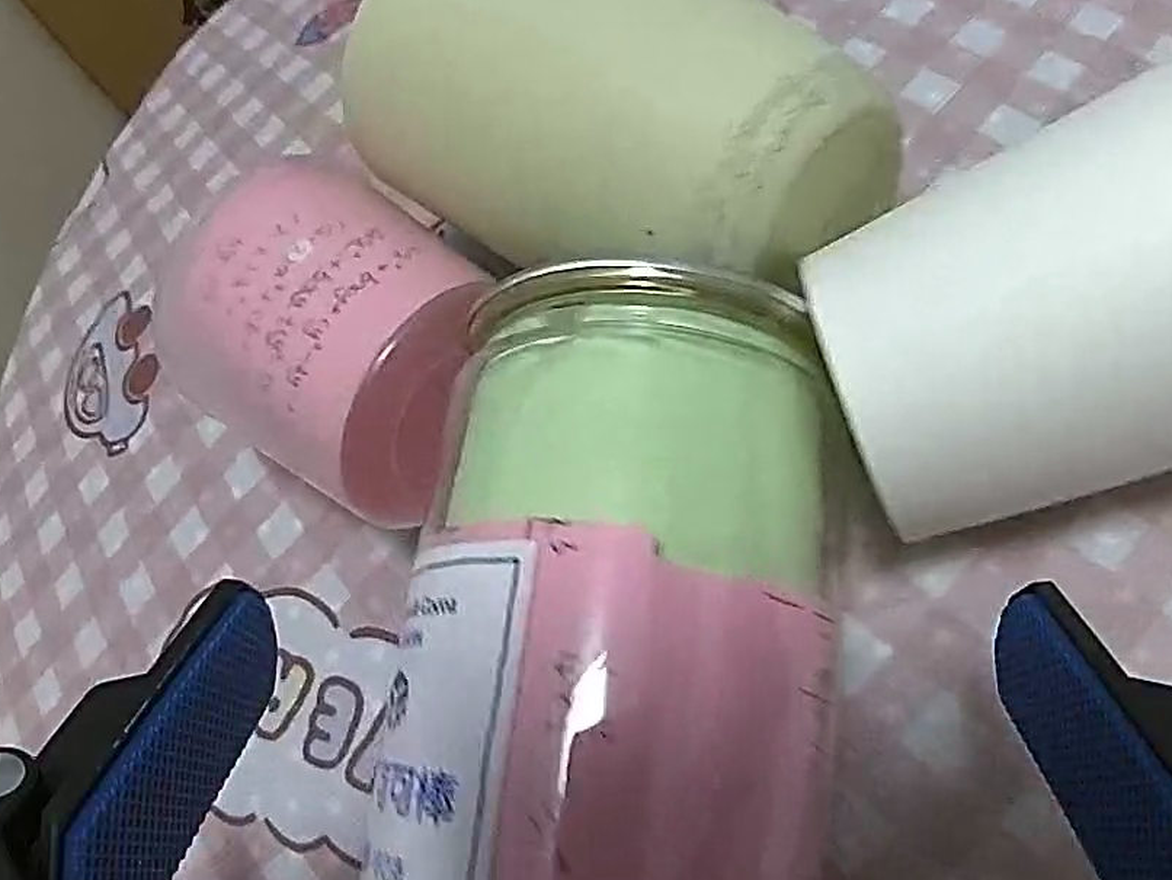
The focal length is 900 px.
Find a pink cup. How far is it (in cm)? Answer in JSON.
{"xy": [297, 323], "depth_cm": 16.3}
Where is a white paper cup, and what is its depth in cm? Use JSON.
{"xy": [1097, 294], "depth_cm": 10.7}
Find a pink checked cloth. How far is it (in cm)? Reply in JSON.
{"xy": [1137, 559], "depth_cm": 14.3}
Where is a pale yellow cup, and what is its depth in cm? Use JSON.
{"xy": [602, 124], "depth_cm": 15.3}
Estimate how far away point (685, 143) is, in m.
0.146
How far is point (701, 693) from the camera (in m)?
0.105
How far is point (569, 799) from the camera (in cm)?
9.7
